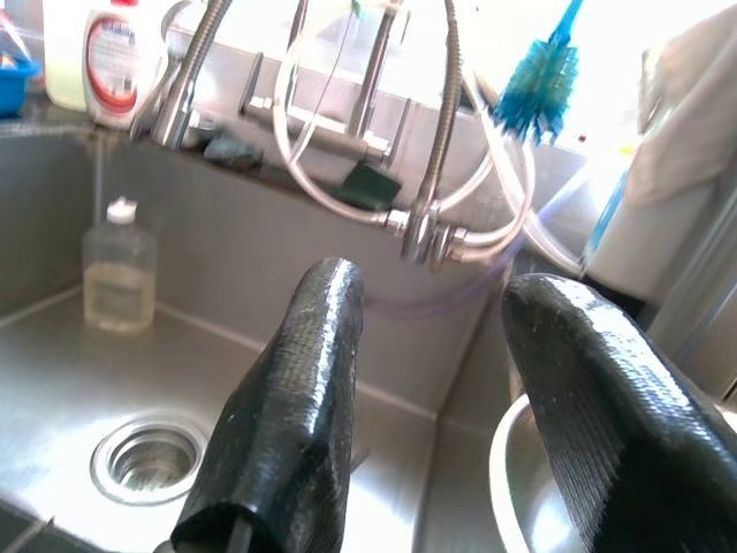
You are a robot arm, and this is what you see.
**Tell me how far into the scene the blue bottle brush seen at 544,81 sits, measured from the camera. In cm, please. A rough figure will do. Answer in a sentence.**
The distance from the camera to the blue bottle brush seen at 544,81 is 35 centimeters.

**How much distance separates the camera from the point at 92,234 in cm? A rough figure will do. Answer in a sentence.**
Looking through the camera, the point at 92,234 is about 53 centimeters away.

**Distance, the round drain seen at 149,454 to the point at 150,384 in cm? A rough figure will do. Answer in a sentence.**
Measured in 3D, the distance from the round drain seen at 149,454 to the point at 150,384 is 9 centimeters.

**The point at 91,531 or the point at 127,218: which one is farther away from the camera? Answer in a sentence.**
Ranking the point at 91,531 and the point at 127,218 by depth, the farther comes out as the point at 127,218.

**Estimate depth: the round drain seen at 149,454. In cm, please. A rough figure will do. Answer in a sentence.**
The z-distance from the camera to the round drain seen at 149,454 is 45 centimeters.

**What distance is there between the point at 92,234 and the blue bottle brush seen at 544,81 in cm? A rough figure will do. Answer in a sentence.**
The real-world distance between the point at 92,234 and the blue bottle brush seen at 544,81 is approximately 49 centimeters.

